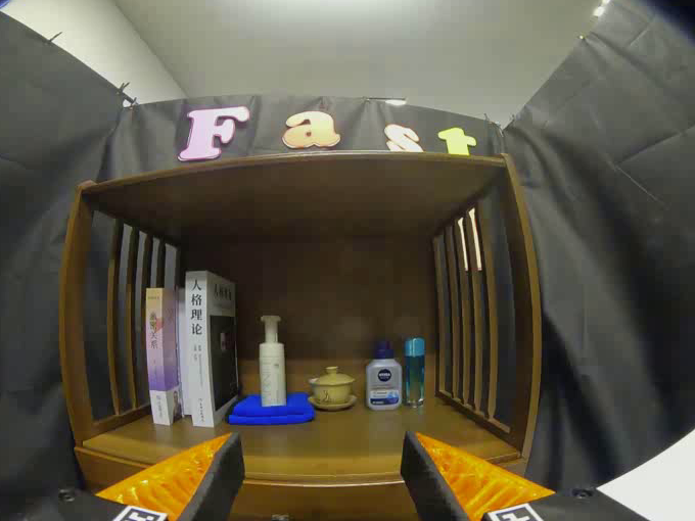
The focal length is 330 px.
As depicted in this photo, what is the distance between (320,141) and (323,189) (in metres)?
1.081

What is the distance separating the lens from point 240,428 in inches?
16.05

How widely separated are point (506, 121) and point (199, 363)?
7.554ft

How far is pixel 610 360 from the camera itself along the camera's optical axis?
0.713m

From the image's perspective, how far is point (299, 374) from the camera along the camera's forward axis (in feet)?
1.989

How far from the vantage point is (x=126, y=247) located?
1.565ft

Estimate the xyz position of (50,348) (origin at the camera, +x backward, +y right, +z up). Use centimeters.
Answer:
(-60.2, -79.7, -23.4)

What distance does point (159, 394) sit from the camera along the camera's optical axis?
1.295ft

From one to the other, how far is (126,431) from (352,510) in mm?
333

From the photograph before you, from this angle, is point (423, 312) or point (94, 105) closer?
point (423, 312)

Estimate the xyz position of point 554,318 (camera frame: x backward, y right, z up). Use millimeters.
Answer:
(-939, 686, -190)

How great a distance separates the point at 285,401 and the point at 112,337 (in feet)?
1.004

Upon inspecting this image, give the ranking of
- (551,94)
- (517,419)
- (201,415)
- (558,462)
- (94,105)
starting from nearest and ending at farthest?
(517,419)
(201,415)
(558,462)
(94,105)
(551,94)

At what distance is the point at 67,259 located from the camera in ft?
1.005

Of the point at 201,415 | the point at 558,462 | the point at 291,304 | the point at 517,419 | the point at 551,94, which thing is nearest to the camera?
the point at 517,419

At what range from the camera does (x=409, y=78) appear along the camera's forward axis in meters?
2.060

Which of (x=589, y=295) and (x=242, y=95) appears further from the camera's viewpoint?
(x=242, y=95)

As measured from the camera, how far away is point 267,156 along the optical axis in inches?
14.10

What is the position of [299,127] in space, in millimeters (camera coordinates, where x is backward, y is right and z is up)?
(-1407, -203, 704)

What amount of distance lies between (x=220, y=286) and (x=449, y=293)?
1.287ft

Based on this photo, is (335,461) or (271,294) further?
(271,294)

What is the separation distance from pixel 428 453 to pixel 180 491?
0.096 m

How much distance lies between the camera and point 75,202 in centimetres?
33.2
